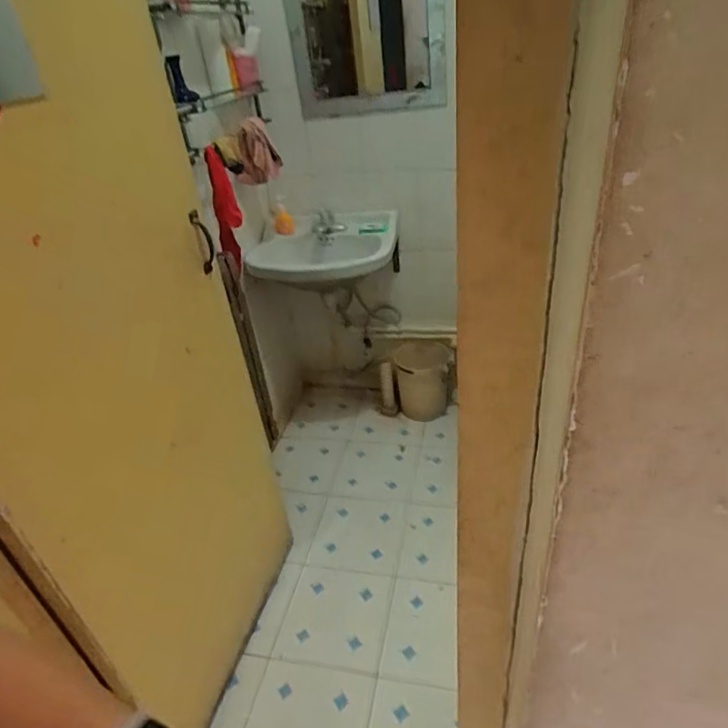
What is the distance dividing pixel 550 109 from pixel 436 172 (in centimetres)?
160.8

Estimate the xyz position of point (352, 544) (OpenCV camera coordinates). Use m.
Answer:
(-0.037, 0.592, 1.716)

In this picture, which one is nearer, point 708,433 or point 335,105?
point 708,433

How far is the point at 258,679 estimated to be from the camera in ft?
4.474

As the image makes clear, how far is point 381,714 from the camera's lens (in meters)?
1.267

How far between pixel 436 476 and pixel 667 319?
182.6 centimetres

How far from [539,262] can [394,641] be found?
1.381 meters

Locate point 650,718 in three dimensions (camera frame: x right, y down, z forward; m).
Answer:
(0.190, 0.235, 0.345)

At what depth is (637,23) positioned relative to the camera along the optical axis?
0.145 m

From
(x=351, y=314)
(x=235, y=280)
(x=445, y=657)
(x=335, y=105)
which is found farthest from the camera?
(x=351, y=314)

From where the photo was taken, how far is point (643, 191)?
0.558ft

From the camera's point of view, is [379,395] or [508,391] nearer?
[508,391]

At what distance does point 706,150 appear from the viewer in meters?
0.161

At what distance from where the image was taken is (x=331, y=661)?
54.92 inches

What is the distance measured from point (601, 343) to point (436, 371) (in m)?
1.811

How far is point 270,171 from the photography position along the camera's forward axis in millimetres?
1792

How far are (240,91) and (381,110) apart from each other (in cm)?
45.2

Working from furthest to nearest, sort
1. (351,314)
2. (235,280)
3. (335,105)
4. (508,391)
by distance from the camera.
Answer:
(351,314) → (335,105) → (235,280) → (508,391)

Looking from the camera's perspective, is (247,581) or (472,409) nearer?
(472,409)

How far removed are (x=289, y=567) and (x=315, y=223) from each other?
1.200 meters

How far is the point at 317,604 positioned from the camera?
1.537 meters

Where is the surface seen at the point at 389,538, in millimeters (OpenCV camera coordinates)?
(82, 571, 1714)

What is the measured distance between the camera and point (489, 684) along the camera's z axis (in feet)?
1.827
